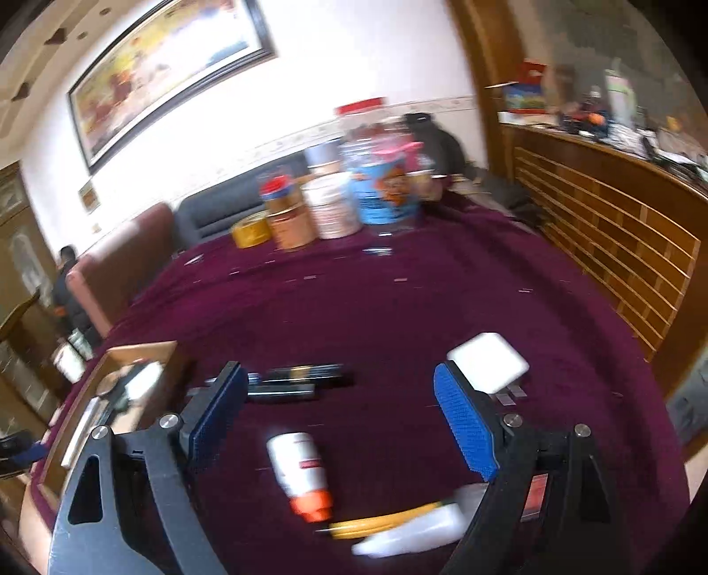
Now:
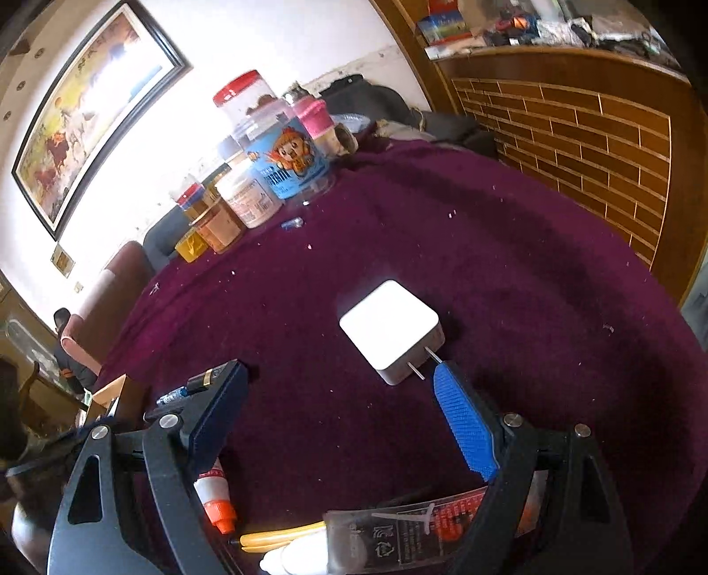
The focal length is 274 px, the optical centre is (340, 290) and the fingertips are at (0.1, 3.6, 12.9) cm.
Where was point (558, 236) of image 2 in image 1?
[601, 332]
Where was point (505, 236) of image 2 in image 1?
[564, 320]
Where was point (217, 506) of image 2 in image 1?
[320, 495]
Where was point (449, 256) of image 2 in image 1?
[522, 325]
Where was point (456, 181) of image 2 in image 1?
[531, 264]
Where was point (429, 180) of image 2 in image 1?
[510, 256]
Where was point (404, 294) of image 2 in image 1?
[502, 345]
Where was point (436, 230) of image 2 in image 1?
[513, 301]
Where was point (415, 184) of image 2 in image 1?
[498, 255]
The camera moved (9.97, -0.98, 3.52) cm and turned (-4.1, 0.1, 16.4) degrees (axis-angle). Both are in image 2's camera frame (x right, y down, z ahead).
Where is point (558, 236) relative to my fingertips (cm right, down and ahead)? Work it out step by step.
In image 1: (601, 332)
Lens distortion: too large to triangulate
Depth ≈ 13.0 cm
Right of the camera ≈ 13.9 cm
Down from the camera ≈ -3.4 cm
Offset = (right, down, depth) - fingertips = (13.9, -3.4, 13.0) - (0.1, 3.6, 12.9) = (13.8, -7.0, 0.1) cm
If I closed now, would that point be between the fingertips? no
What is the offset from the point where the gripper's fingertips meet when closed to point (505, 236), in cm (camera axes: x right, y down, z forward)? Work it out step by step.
In image 1: (564, 320)
Lens distortion: too large to triangulate
Depth ≈ 16.8 cm
Right of the camera ≈ 11.9 cm
Down from the camera ≈ -3.9 cm
Offset = (right, down, depth) - fingertips = (11.9, -3.9, 16.8) - (0.1, 3.6, 12.9) = (11.8, -7.5, 3.9) cm
If I closed now, would that point be between the fingertips? no
